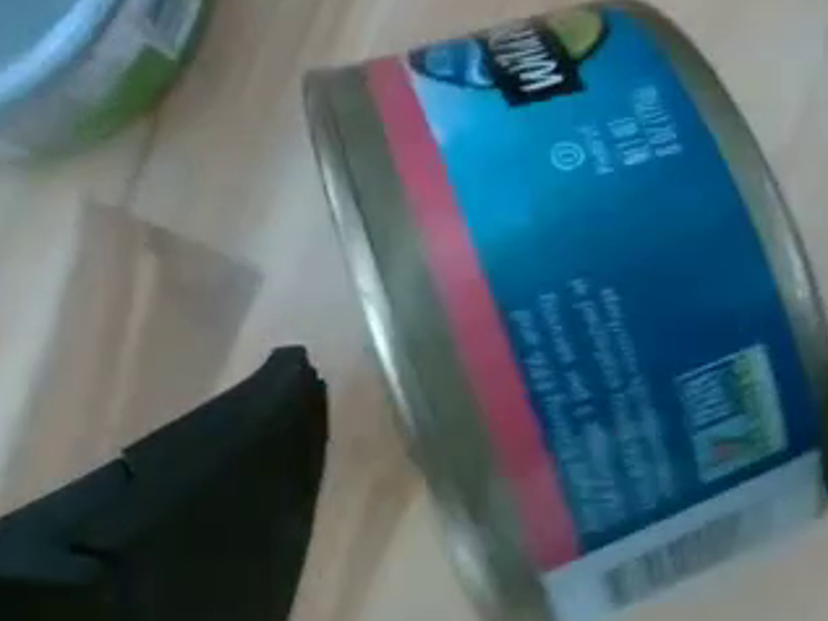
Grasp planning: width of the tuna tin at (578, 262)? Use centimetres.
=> The real-world width of the tuna tin at (578, 262) is close to 4.4 cm.
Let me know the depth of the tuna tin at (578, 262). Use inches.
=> From where the picture was taken, the tuna tin at (578, 262) is about 3.3 in away.
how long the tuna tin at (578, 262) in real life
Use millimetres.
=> The true length of the tuna tin at (578, 262), not its pixel size, is 65 mm.
